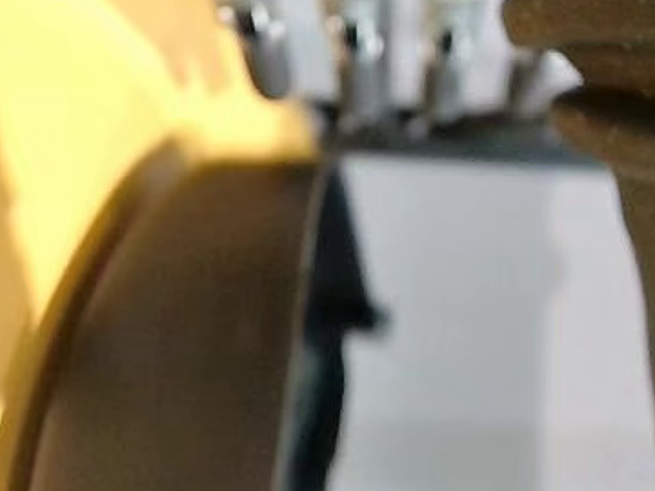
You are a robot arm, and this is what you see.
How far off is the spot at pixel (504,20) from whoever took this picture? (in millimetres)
Somewhere near 66 millimetres.
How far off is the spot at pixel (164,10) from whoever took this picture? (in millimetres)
Somewhere near 126 millimetres.
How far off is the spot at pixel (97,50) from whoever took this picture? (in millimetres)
Somewhere near 103 millimetres.
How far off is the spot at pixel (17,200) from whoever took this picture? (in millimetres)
Somewhere near 88 millimetres.
